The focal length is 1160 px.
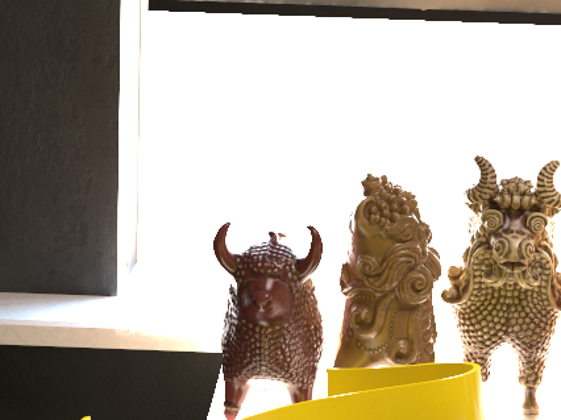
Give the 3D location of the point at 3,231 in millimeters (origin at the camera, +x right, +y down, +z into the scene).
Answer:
(-705, 48, 3065)

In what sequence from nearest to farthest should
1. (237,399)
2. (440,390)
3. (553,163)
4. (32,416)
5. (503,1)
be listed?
1. (440,390)
2. (553,163)
3. (237,399)
4. (503,1)
5. (32,416)

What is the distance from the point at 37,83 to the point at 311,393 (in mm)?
1077

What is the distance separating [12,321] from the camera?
2.93 metres

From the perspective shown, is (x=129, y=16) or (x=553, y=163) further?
(x=129, y=16)

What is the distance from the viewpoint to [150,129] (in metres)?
3.26

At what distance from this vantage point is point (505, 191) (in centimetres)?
229

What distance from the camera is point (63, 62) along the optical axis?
2.93m

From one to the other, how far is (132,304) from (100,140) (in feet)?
1.38

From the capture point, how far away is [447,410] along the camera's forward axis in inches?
71.7

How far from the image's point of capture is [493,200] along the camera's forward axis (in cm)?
232

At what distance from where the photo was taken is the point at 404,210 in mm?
2309

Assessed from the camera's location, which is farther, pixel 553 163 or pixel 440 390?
pixel 553 163

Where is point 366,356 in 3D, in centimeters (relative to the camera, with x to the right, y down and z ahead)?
(18, 29, 242)

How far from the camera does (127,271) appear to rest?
3.21 metres

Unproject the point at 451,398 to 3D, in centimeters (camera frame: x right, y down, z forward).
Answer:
(26, 28, 182)

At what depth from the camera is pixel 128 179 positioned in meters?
3.14

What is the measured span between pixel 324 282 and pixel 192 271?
1.20ft

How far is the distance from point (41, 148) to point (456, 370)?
1.40m

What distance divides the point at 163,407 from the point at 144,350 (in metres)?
0.16

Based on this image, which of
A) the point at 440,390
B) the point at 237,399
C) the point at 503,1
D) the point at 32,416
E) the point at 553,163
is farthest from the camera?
the point at 32,416

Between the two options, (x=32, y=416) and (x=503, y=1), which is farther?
(x=32, y=416)

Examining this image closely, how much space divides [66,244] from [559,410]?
4.23 feet
